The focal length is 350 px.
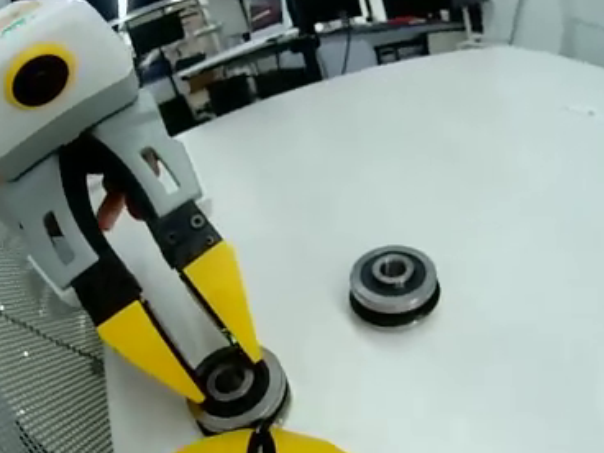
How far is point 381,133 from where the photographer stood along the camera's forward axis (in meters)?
0.35

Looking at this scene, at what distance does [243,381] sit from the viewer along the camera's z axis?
122 mm

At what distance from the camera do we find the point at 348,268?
0.19m

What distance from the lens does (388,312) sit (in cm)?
14.5

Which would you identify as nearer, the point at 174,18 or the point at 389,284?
the point at 389,284

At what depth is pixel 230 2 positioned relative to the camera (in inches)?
154.16

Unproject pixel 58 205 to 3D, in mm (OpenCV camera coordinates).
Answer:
(-93, -10, 110)

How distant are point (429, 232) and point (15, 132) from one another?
0.21m

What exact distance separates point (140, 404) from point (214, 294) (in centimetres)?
7.6

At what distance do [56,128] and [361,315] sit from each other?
14.8cm

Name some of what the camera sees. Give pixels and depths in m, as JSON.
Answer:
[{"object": "wheel", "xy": [237, 388], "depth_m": 0.120}]

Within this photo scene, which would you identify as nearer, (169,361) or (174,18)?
(169,361)

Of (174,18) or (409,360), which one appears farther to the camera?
(174,18)

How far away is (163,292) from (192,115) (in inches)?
136.06

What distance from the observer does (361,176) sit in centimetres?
27.9

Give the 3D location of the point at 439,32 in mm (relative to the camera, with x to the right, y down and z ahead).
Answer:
(895, -1236, 1835)

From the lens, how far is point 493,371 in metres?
0.12

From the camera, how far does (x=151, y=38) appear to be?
2.90 m
